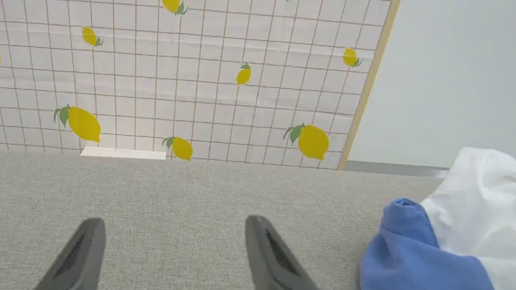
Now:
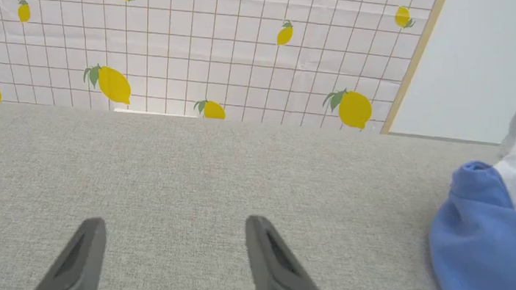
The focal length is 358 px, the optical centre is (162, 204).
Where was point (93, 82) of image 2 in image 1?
[63, 122]
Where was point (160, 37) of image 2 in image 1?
[127, 79]
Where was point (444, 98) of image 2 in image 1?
[396, 128]
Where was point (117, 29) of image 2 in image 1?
[85, 72]
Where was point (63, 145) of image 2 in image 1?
[24, 193]
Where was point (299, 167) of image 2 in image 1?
[246, 207]
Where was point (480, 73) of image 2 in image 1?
[426, 104]
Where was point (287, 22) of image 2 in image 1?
[245, 64]
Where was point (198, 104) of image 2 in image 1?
[166, 140]
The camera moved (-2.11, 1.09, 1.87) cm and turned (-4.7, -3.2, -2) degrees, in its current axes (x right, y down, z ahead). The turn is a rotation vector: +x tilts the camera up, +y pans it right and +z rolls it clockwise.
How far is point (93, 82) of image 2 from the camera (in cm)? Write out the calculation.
In image 1: (63, 122)
Lens distortion: small
With the camera's turn undone = (63, 122) rotated by (4.7, 3.2, 2) degrees = (86, 89)
Parallax in x = 86 - 93 = -7 px, too small to triangulate
Depth by eye ~ 88.7 cm
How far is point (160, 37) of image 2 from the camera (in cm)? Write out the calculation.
In image 1: (127, 79)
Lens distortion: small
With the camera's turn undone = (127, 79) rotated by (4.7, 3.2, 2) degrees = (151, 45)
Parallax in x = 151 - 160 = -9 px, too small to triangulate
Depth by eye ~ 80.7 cm
